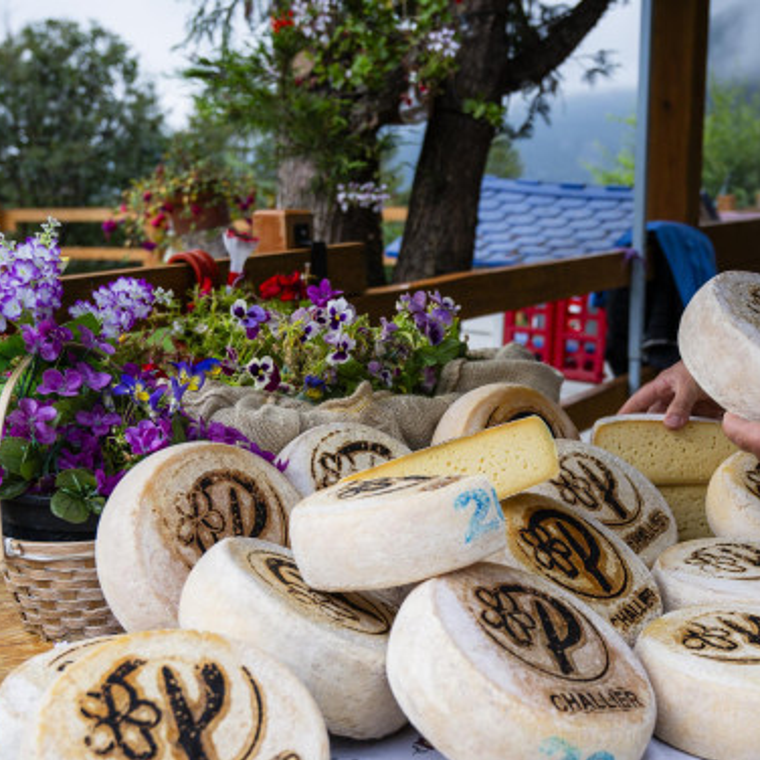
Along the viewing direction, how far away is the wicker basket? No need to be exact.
5 ft.

